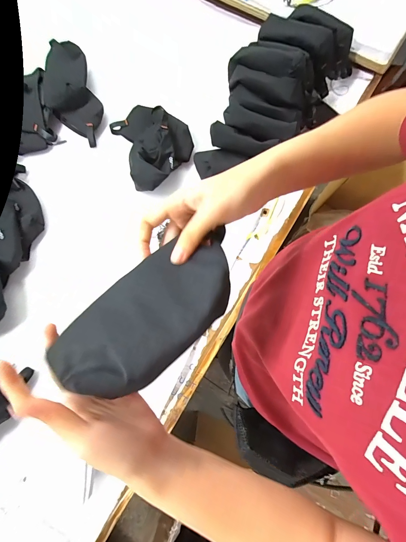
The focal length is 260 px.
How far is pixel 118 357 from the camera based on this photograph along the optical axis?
0.20 metres

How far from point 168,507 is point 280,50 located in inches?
30.25

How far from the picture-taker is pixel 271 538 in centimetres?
23.9

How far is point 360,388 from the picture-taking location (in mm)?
170

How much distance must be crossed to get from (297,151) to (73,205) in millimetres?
577

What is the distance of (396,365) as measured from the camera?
0.16 meters

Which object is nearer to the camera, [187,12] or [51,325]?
[51,325]

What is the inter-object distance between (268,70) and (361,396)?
25.56 inches

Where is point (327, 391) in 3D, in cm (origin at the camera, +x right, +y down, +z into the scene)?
(9.1, 8.8, 19.2)

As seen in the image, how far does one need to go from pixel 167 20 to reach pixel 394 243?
1.05 metres

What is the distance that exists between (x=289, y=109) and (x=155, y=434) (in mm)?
648

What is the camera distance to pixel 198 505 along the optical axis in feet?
0.76

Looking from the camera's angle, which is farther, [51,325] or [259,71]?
[259,71]

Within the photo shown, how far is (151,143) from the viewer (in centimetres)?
58.9

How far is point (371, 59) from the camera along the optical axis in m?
0.63

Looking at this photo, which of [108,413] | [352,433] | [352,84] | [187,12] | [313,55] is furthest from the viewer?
[187,12]

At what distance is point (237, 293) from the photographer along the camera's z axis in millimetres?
575

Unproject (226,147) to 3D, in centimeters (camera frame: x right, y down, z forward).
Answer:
(5.3, -28.2, 59.7)

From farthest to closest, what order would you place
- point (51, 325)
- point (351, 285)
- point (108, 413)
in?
point (51, 325) → point (108, 413) → point (351, 285)

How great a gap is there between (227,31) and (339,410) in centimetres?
99.8

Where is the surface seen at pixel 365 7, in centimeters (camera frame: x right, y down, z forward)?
(52.3, -84.7, 83.9)

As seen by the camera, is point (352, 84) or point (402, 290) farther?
point (352, 84)

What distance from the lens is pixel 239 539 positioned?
0.769 ft
